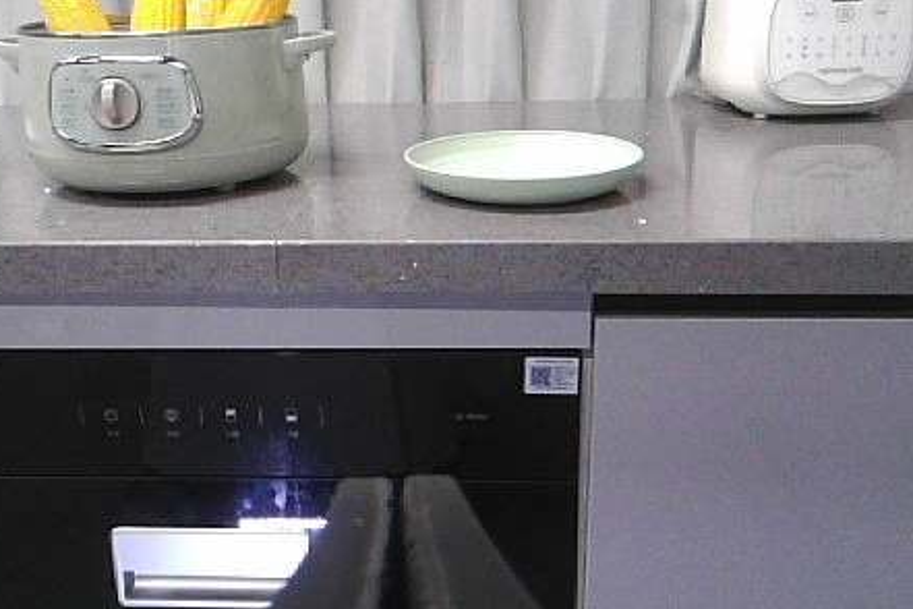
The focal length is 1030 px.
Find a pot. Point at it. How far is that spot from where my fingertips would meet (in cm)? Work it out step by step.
Where the fingertips would meet: pixel (397, 554), depth ~ 12.0 cm
Pot: pixel (185, 110), depth ~ 80.4 cm
Ahead = object depth - fingertip depth = 80.4 - 12.0 = 68.4 cm
Right of the fingertips ~ -16.5 cm
Down from the fingertips ~ -17.6 cm
Straight-line distance = sqrt(ahead**2 + right**2 + down**2) = sqrt(68.4**2 + (-16.5)**2 + (-17.6)**2) = 72.5 cm
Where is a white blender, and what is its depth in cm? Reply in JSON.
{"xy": [810, 19], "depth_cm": 105.2}
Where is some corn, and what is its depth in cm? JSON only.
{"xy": [71, 7], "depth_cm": 89.4}
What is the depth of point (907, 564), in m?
0.789
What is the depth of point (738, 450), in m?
0.766
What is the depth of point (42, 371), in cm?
79.3
